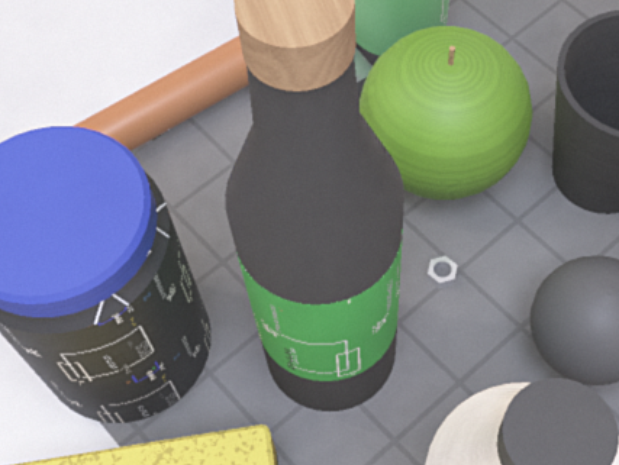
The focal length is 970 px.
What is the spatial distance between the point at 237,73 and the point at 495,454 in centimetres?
28.9

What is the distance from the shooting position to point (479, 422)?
0.282m

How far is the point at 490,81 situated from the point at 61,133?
0.185 metres

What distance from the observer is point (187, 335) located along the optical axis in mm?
402

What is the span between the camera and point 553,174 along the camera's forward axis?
18.95 inches

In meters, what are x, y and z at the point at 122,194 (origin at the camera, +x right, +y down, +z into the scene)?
(-0.065, -0.013, 0.341)

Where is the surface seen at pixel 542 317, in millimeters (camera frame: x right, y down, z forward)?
(98, 36, 402)

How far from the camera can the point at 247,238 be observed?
312 mm

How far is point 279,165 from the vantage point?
283 mm

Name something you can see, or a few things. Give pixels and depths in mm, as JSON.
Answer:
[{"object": "bottle", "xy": [313, 191], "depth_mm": 287}, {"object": "nut", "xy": [441, 264], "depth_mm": 458}]

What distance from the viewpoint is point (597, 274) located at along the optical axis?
0.395m

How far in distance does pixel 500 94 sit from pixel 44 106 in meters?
0.244

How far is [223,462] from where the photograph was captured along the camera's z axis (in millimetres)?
386

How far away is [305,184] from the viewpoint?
28.5cm
